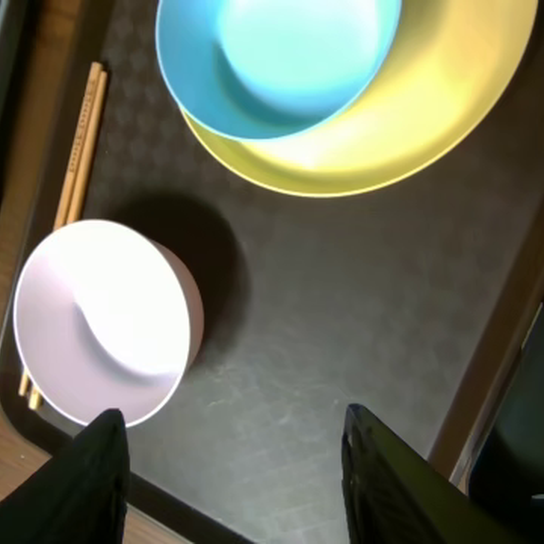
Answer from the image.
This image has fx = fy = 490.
(1) what depth is the black tray at 352,281 at
A rough figure will do. Write numbers in words.
Solution: Twenty-seven centimetres
(2) Suppose you drive the end effector forward by 34 centimetres. Would you still come up short of the plate at 443,80? Yes or no?
Solution: No
(3) Which way must you shift to be aligned with the black tray at 352,281: left or right?
Solution: Right
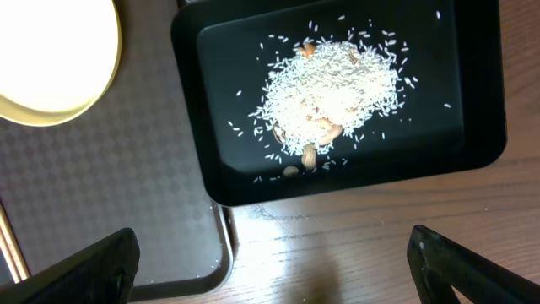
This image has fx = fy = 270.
(4) what depth is the black tray at 443,139 at
A rough figure will do. Write numbers in words.
Solution: Twenty-seven centimetres
(5) Which way must you shift to be aligned with the black tray at 443,139: left or right?
Solution: Right
